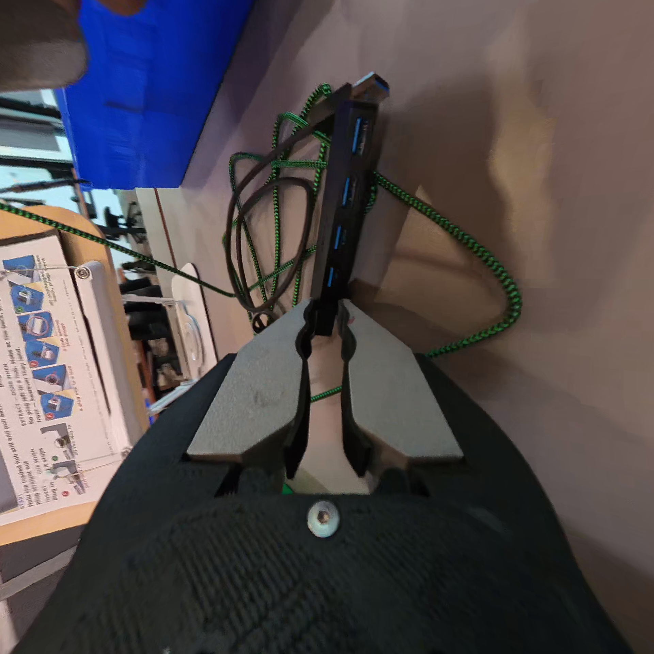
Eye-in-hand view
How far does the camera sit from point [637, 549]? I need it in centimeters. The camera is 8.9 centimeters from point [637, 549].
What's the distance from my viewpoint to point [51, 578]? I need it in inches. It's roughly 21.8 inches from the lens.
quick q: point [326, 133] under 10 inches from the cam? Yes.
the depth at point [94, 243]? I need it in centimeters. That's 28.9 centimeters.
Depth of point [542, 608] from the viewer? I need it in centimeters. Looks like 4.0 centimeters.
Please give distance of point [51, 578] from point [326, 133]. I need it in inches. Around 36.2 inches, point to point.
